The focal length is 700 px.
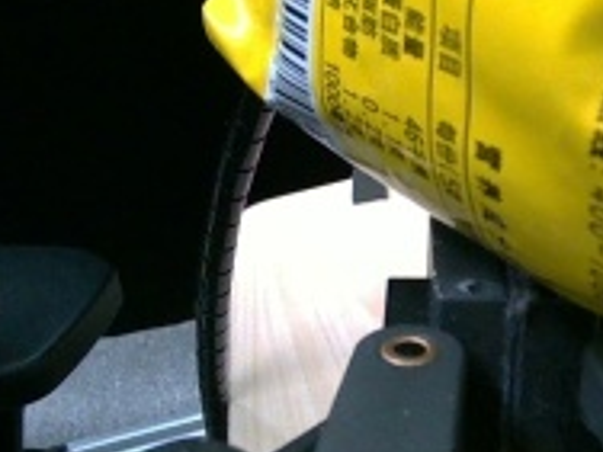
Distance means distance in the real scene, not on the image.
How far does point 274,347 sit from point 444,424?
0.260 metres

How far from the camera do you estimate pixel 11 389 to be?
0.945 feet

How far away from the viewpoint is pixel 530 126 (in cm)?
6.0

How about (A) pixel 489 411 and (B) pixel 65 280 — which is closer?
(A) pixel 489 411

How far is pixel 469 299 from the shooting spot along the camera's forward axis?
79 millimetres

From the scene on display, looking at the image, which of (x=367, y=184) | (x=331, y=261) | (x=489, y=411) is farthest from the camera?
(x=367, y=184)

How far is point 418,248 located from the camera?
0.357 meters

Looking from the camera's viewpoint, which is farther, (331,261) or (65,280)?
(331,261)

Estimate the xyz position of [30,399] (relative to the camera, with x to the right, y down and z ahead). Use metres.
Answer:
(-0.103, 0.067, 0.295)

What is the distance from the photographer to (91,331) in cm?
31.8

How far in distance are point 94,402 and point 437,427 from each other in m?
1.396

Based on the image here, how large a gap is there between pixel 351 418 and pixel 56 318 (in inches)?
10.41

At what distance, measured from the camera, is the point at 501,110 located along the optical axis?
0.202 ft

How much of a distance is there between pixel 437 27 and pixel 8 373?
0.264 m

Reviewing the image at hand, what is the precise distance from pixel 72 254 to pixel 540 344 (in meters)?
0.298

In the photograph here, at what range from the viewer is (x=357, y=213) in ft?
1.329

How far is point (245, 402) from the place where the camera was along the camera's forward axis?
293mm

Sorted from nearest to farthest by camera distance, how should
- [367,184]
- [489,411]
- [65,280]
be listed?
[489,411] < [65,280] < [367,184]

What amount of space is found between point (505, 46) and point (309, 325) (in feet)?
0.907

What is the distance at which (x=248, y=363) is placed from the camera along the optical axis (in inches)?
12.39

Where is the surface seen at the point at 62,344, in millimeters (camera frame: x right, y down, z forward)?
(-93, 47, 299)

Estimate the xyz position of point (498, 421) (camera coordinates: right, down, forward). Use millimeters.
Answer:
(24, 24, 83)
